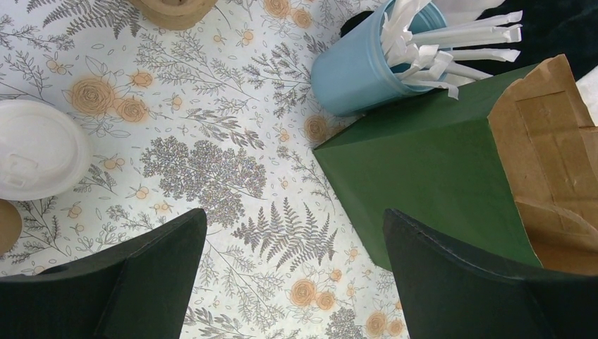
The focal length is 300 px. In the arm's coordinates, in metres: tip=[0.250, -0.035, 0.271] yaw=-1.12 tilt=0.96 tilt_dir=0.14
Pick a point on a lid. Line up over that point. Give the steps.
Lid: pixel (44, 141)
Going straight down, the gripper lands at: (216, 190)
Offset right in the image ≈ -0.167 m
Offset up in the image ≈ 0.051 m
Image right, in the arm's axes = (cos(yaw), sin(yaw)) = (cos(-1.12), sin(-1.12)) = (0.436, -0.900)
Image up, in the arm's axes = (-sin(yaw), cos(yaw)) = (0.900, 0.436)
Move = offset right × image right + offset up × image up = -0.167 × (0.436, -0.900) + 0.051 × (0.900, 0.436) = (-0.027, 0.173) m
New position = tip + move = (0.250, -0.035) + (-0.027, 0.173) = (0.223, 0.138) m
Distance to move = √((-0.027)² + 0.173²) = 0.175 m
Lined up before moving (within 0.02 m)? 0.175 ≥ 0.02, so no
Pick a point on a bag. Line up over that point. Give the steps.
Bag: pixel (480, 162)
Going straight down, the gripper lands at: (216, 190)
Offset right in the image ≈ 0.145 m
Offset up in the image ≈ 0.027 m
Image right, in the arm's axes = (cos(yaw), sin(yaw)) = (cos(-1.12), sin(-1.12)) = (0.436, -0.900)
Image up, in the arm's axes = (-sin(yaw), cos(yaw)) = (0.900, 0.436)
Move = offset right × image right + offset up × image up = 0.145 × (0.436, -0.900) + 0.027 × (0.900, 0.436) = (0.088, -0.119) m
New position = tip + move = (0.250, -0.035) + (0.088, -0.119) = (0.338, -0.154) m
Distance to move = √(0.088² + (-0.119)²) = 0.148 m
Lined up before moving (within 0.02 m)? 0.148 ≥ 0.02, so no
